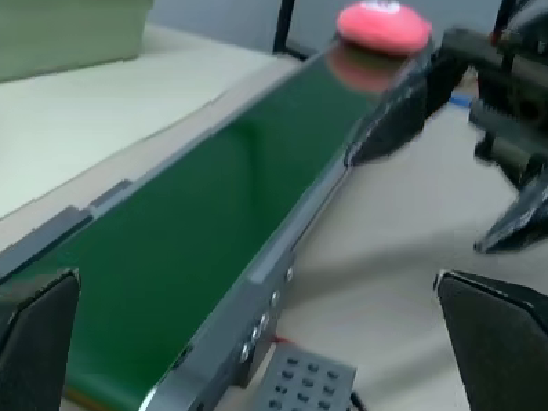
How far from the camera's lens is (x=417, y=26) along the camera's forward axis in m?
0.678

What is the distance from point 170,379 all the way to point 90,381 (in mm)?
27

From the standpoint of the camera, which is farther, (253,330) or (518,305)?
(253,330)

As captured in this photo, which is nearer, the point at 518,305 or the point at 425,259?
the point at 518,305

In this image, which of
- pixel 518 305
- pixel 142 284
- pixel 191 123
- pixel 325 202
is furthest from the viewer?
pixel 191 123

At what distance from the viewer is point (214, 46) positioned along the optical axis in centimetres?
79.8

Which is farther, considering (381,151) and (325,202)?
(325,202)

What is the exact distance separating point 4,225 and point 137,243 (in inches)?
5.48

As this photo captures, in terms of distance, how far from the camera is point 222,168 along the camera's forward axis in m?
0.320

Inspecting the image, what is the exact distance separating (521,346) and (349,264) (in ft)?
0.955

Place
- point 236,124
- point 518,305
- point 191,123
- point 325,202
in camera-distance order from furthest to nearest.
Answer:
point 191,123
point 236,124
point 325,202
point 518,305

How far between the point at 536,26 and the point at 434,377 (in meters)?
0.173

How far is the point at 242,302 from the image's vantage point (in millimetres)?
221

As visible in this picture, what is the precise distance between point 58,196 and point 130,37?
1.111 feet

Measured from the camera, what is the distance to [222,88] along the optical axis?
2.084 feet

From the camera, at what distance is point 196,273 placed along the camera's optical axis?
231 mm

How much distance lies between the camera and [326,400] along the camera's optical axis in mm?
229

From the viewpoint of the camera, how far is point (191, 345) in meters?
0.193

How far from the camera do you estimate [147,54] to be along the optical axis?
2.300 feet

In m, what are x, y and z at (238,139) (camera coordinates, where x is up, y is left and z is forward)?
(0.042, 0.024, 0.359)

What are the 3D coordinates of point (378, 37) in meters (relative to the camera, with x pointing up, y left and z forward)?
(0.191, -0.117, 0.657)

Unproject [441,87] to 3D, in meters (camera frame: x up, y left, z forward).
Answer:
(0.048, -0.068, 0.239)
